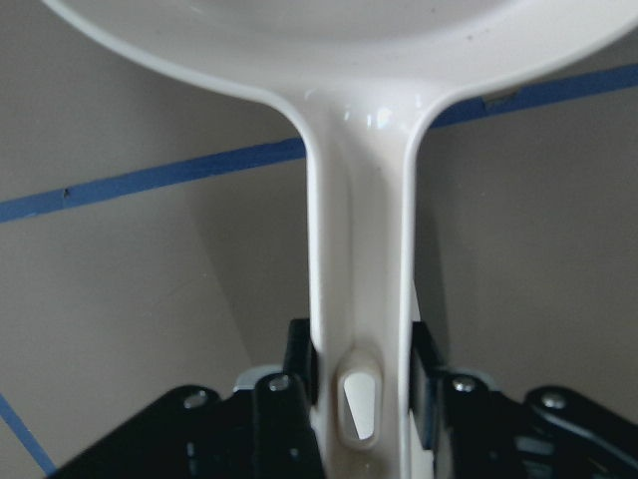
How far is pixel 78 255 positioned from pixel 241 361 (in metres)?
0.10

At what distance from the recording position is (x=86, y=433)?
10.45 inches

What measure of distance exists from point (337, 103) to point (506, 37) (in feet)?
0.21

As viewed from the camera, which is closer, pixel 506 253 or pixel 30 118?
pixel 30 118

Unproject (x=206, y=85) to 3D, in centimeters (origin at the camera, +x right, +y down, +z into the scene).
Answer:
(-3.8, -5.0, 14.9)

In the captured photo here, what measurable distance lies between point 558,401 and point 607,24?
111 mm

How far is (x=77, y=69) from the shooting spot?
185 millimetres

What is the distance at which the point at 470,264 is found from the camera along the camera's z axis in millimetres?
229

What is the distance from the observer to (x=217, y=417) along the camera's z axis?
100 millimetres

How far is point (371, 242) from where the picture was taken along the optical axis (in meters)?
0.15

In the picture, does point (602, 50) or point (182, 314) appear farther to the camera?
point (182, 314)

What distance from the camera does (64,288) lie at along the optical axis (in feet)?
0.74

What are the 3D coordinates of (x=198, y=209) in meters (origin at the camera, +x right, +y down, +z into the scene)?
(-0.057, -0.014, 0.212)

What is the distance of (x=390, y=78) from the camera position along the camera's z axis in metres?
0.15

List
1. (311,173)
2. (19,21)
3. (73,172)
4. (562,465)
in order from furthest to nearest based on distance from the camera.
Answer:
(73,172)
(19,21)
(311,173)
(562,465)

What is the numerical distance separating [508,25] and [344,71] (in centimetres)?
6.1

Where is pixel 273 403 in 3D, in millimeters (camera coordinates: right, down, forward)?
(-11, 35, 99)

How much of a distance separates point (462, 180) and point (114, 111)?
154mm

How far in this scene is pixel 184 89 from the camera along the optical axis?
190 mm

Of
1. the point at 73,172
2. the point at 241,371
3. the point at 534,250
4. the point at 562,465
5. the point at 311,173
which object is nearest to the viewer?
the point at 562,465

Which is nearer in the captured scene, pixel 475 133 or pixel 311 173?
pixel 311 173

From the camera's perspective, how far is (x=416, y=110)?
144mm

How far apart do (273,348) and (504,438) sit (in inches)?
6.74
